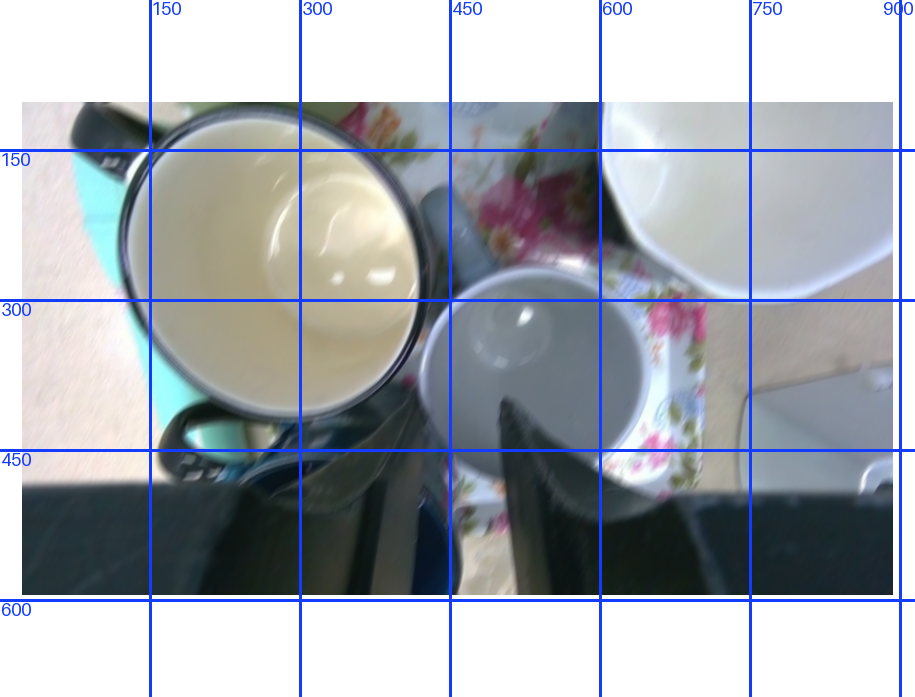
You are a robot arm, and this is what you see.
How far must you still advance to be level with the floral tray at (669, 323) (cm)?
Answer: 7.9 centimeters
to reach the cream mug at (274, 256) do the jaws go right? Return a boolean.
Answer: false
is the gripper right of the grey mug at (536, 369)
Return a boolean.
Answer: false
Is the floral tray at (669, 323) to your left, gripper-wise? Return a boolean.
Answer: false
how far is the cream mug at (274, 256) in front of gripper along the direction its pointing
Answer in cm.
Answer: 9.0 centimeters
